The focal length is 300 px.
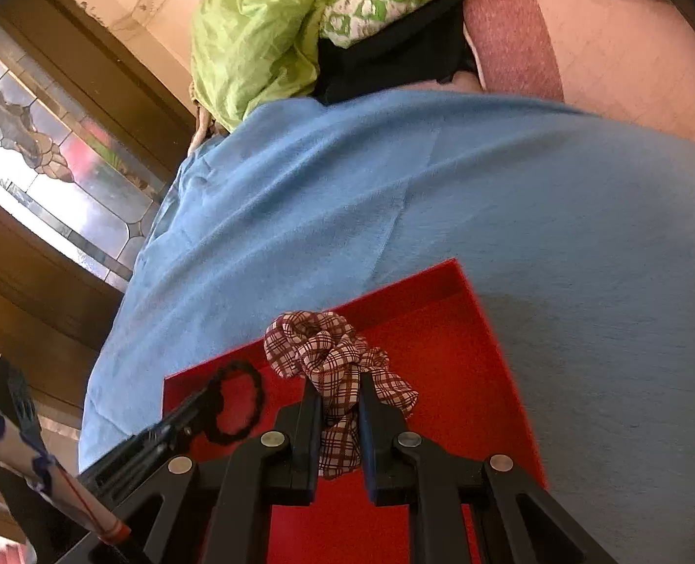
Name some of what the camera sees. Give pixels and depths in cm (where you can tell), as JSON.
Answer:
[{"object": "stained-glass window", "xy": [32, 156]}, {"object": "plaid scrunchie", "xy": [336, 357], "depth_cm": 10.4}]

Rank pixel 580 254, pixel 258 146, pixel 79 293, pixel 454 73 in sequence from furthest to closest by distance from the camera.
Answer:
1. pixel 79 293
2. pixel 258 146
3. pixel 454 73
4. pixel 580 254

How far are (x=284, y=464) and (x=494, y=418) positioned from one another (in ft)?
0.392

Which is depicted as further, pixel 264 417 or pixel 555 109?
pixel 555 109

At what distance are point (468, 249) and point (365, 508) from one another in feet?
0.586

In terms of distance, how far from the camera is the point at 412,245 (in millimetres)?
220

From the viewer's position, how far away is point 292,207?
29.3cm

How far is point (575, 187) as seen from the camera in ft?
0.595

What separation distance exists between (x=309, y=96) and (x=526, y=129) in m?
0.303

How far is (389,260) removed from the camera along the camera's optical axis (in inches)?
8.74

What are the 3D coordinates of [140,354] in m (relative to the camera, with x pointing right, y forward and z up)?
(-0.245, 0.287, -0.082)

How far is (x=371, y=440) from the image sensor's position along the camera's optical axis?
0.072 m

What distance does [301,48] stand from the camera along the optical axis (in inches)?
13.97

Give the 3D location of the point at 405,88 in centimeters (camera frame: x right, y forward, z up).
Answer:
(7.8, 33.3, 25.7)

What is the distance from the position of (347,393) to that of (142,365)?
0.994 ft

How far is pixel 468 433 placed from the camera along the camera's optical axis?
0.135m

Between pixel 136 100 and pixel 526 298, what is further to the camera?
pixel 136 100

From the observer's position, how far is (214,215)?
1.131 ft
